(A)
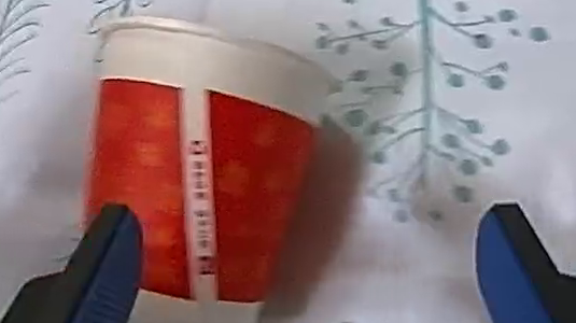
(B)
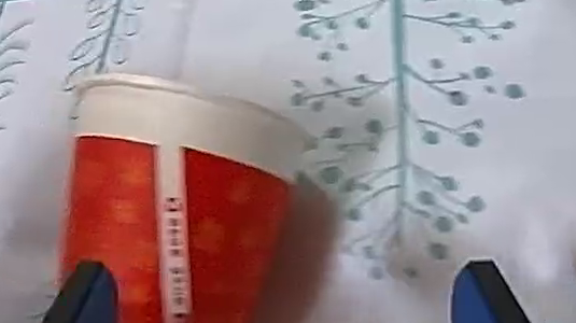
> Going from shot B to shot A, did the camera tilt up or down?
down
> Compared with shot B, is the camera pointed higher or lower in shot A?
lower
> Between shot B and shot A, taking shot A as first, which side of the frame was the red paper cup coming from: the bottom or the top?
the top
